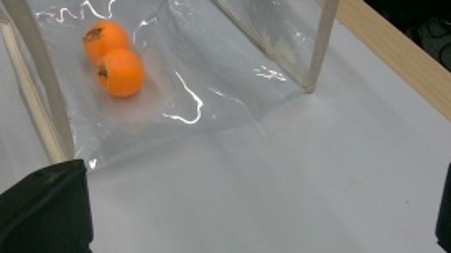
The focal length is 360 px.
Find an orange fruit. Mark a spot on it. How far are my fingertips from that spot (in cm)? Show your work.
Where the fingertips would meet: at (261, 171), depth: about 11.2 cm
Orange fruit: at (106, 38), depth: about 31.1 cm
Forward = object depth - fingertip depth = 31.1 - 11.2 = 19.9 cm
Right of the fingertips: about -11.9 cm
Down from the fingertips: about -10.4 cm
Straight-line distance = sqrt(forward^2 + right^2 + down^2) = sqrt(19.9^2 + (-11.9)^2 + (-10.4)^2) = 25.4 cm
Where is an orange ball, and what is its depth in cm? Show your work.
Location: (120, 68)
Edges: (97, 73), (145, 73)
Apparent size = 145 - 97 = 48 px
Physical size: about 4.0 cm
Distance = focal length * physical size / apparent size = 360 * 4.0 / 48 = 30.0 cm
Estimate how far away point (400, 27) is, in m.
1.520
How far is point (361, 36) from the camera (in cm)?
45.1
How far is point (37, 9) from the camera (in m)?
0.365
